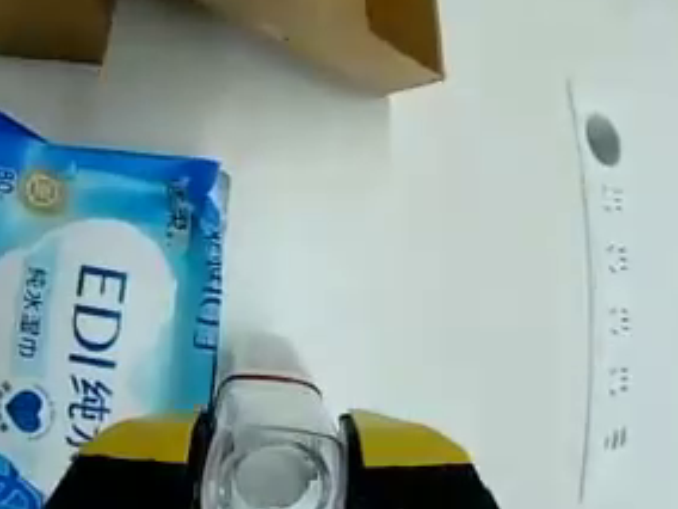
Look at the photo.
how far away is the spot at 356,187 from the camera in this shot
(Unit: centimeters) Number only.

24.9

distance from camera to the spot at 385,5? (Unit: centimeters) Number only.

24.5

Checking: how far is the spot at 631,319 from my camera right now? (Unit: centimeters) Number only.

32.3

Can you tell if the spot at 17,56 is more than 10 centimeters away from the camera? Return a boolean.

true

